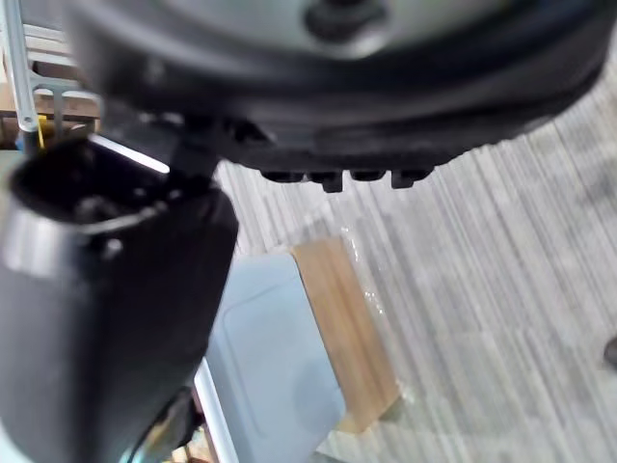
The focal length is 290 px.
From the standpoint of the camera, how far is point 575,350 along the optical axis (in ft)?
1.902

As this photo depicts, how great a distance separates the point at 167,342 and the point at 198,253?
0.021m

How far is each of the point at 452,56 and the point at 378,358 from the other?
0.879 meters

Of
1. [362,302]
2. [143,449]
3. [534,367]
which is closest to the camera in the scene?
[143,449]

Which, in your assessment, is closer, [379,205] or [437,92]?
[437,92]

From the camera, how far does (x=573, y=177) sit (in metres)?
0.551

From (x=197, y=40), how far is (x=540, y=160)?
0.723 metres

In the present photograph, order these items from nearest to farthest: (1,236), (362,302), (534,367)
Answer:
1. (1,236)
2. (534,367)
3. (362,302)

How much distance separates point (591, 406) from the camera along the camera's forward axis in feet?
1.872

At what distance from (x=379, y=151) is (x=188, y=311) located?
2.18 inches

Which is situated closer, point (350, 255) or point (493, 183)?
point (493, 183)

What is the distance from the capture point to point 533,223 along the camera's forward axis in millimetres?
599

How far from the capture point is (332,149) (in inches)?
2.47

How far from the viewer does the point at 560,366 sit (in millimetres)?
598

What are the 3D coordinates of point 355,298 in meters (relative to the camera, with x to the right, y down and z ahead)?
(0.119, 0.177, 0.842)

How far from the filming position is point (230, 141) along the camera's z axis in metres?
0.060

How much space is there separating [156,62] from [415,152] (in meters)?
0.051

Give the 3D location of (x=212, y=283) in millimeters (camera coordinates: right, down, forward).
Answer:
(-25, 11, 71)

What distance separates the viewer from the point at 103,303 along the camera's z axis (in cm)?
4.8

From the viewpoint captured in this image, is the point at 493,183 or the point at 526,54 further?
the point at 493,183

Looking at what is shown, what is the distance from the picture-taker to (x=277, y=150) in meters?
0.065

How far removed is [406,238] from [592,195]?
37.0 centimetres

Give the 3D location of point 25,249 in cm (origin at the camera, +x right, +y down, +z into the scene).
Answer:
(-4.3, 0.2, 4.2)
